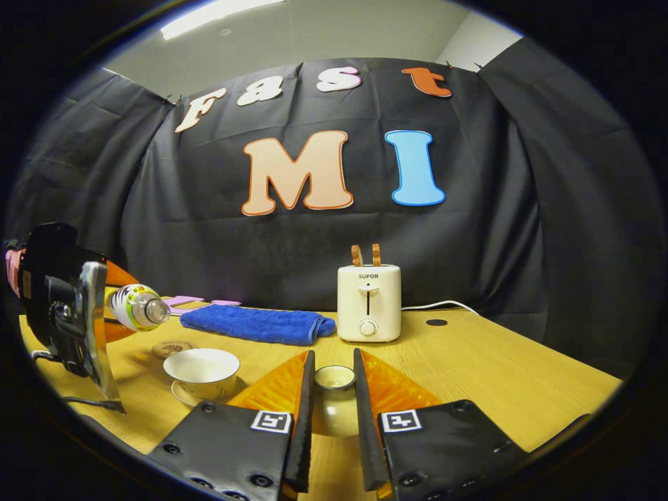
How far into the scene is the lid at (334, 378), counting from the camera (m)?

Approx. 0.114 m

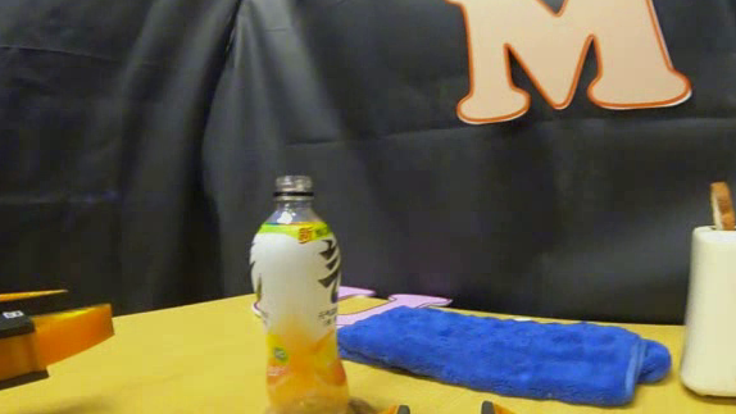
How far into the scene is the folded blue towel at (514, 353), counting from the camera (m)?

Approx. 0.388 m

